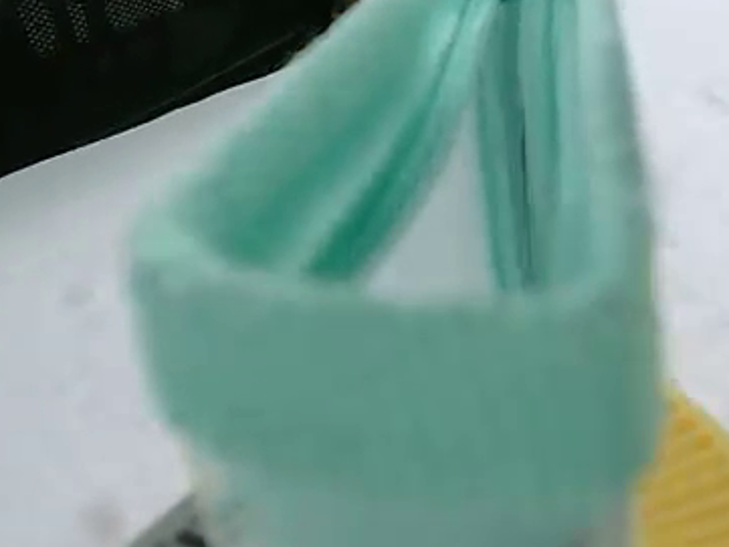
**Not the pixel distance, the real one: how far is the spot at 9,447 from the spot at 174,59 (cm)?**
38.2 centimeters

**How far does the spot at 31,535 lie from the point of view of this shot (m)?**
0.318 meters

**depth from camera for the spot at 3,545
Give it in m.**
0.317 meters

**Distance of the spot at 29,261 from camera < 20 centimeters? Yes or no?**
no

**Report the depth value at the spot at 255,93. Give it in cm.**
52.1 centimeters

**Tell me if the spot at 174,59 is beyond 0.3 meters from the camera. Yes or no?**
yes

